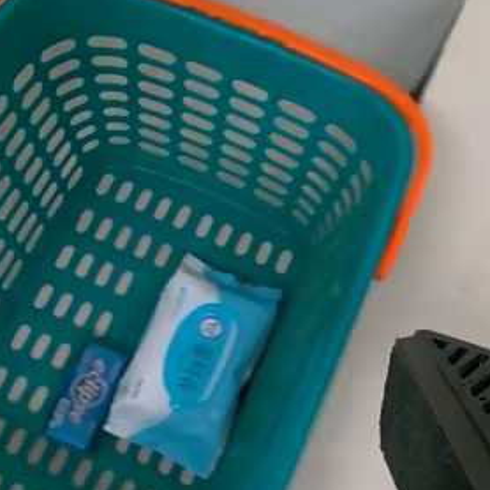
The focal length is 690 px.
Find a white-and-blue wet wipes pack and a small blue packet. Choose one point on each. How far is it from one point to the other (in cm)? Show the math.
White-and-blue wet wipes pack: pixel (185, 379), depth ≈ 48.6 cm
Small blue packet: pixel (87, 390), depth ≈ 51.0 cm
Gap in the image plane ≈ 7.4 cm
Depth gap = 51.0 − 48.6 = 2.4 cm
Total distance = √(gap in the image plane² + depth gap²) = √(7.4² + 2.4²) = 7.8 cm
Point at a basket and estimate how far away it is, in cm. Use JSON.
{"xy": [115, 126], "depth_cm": 55.0}
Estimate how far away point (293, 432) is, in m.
0.324
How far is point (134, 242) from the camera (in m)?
0.571
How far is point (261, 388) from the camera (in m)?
0.444
